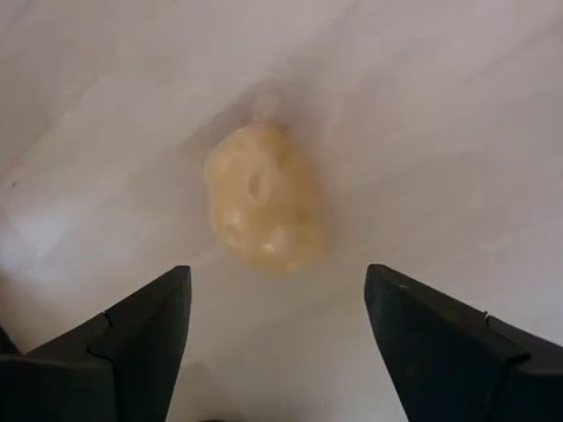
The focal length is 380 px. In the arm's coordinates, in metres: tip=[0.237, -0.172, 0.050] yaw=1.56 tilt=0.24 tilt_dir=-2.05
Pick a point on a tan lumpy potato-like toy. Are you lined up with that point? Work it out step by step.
Tan lumpy potato-like toy: pixel (265, 194)
Where the gripper would land: (278, 249)
Error right in the image ≈ -0.005 m
Error up in the image ≈ 0.020 m
Image right, in the arm's axes = (cos(yaw), sin(yaw)) = (cos(1.56), sin(1.56)) = (0.011, 1.000)
Image up, in the arm's axes = (-sin(yaw), cos(yaw)) = (-1.000, 0.011)
Move = error right * image right + error up * image up = -0.005 * (0.011, 1.000) + 0.020 * (-1.000, 0.011) = (-0.020, -0.005) m
Goal = tip + move = (0.237, -0.172) + (-0.020, -0.005) = (0.217, -0.177) m
Length of the move = sqrt((-0.020)^2 + (-0.005)^2) = 0.021 m
Lined up (within 0.02 m)? 0.021 >= 0.02, so no
